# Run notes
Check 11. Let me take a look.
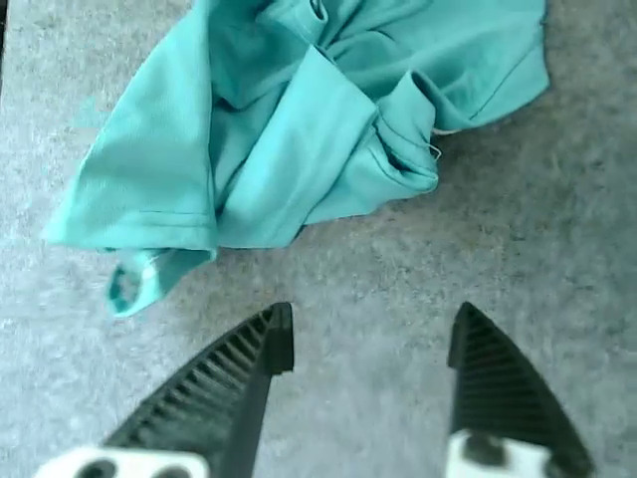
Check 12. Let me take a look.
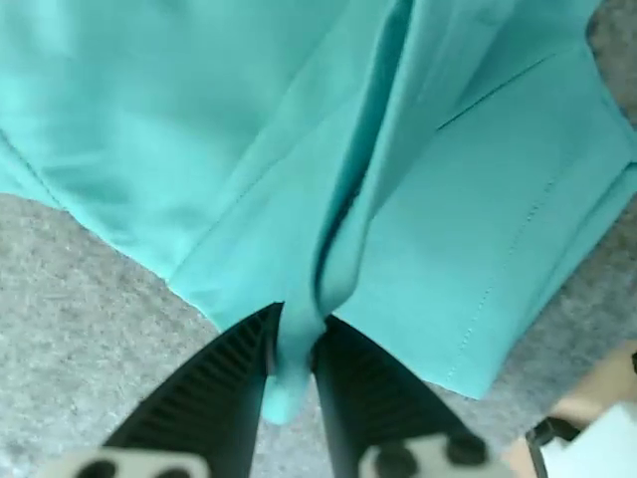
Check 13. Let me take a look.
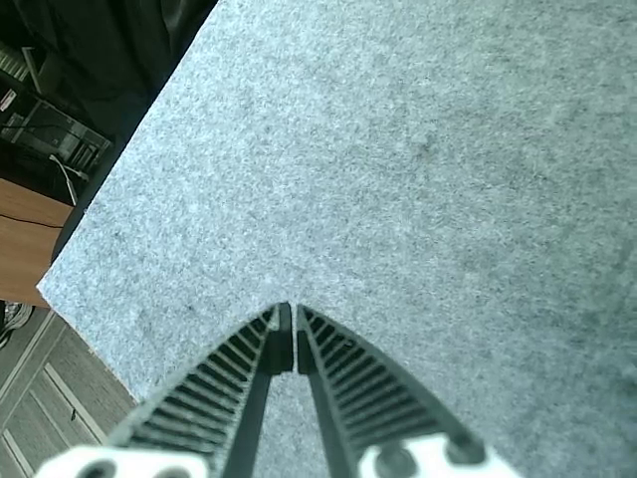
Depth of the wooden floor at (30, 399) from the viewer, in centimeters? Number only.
127
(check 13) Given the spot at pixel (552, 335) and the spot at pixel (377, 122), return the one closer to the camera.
spot at pixel (552, 335)
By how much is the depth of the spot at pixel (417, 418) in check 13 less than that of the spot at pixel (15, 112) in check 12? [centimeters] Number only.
7
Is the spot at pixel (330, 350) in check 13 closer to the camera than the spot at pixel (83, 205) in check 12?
yes
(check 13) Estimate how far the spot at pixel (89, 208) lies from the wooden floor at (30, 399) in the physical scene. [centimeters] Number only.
116
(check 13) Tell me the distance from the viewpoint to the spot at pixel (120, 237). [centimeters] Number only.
38
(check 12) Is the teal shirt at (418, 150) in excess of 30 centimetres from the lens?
no
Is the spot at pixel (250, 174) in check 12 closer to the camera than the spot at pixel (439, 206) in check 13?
yes
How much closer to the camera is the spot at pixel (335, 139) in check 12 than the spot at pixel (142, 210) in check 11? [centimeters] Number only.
5
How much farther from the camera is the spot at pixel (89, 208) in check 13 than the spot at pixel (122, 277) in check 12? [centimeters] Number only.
21
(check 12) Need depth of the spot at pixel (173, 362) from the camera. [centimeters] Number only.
21
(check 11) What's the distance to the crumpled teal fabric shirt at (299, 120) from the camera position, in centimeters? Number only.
20
